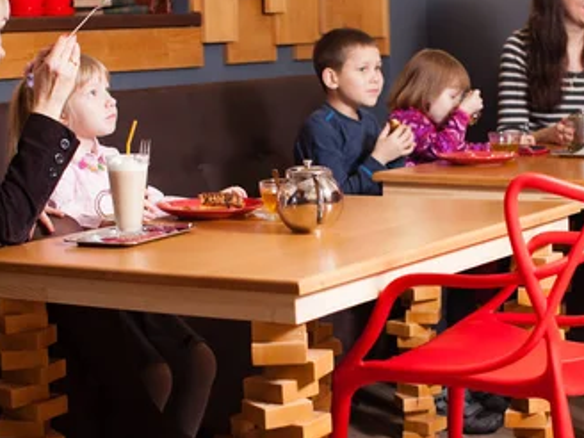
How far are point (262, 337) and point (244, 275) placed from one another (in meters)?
0.10

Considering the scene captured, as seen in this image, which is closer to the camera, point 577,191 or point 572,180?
point 577,191

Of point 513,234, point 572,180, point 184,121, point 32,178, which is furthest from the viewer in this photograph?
point 184,121

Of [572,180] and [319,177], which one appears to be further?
[572,180]

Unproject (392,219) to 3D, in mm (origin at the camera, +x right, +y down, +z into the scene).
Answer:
(182, 2, 2677)

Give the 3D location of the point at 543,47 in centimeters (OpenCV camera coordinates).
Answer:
(72, -49, 420)

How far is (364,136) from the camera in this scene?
3966 mm

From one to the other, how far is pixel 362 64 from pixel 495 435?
1036 millimetres

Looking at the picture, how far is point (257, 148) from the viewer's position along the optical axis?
418cm

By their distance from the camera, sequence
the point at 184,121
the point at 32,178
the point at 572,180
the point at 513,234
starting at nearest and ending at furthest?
the point at 513,234, the point at 32,178, the point at 572,180, the point at 184,121

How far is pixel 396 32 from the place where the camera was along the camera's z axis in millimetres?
5311

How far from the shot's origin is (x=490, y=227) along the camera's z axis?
2557 mm

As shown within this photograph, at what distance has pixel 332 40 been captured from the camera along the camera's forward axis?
3.95 meters

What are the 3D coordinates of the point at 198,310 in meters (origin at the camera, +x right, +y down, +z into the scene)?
(-0.14, 0.14, 2.23)

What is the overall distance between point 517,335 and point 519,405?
30cm

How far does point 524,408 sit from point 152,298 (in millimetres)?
878

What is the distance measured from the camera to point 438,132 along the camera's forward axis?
13.1ft

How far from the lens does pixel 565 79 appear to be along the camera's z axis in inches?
165

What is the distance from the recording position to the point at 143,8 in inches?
172

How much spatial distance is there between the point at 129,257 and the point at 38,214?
0.27 meters

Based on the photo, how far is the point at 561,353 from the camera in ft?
8.10

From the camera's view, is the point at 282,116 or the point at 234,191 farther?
the point at 282,116

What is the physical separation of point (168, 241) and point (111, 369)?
0.44m
